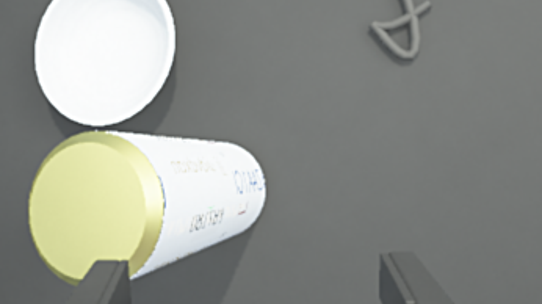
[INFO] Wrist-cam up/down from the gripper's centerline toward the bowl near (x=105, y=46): up
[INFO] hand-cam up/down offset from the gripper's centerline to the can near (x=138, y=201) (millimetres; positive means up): +18
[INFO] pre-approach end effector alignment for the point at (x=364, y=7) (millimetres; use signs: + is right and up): +63, +79
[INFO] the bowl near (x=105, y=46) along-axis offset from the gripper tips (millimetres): 188
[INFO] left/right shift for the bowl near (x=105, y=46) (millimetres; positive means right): -93
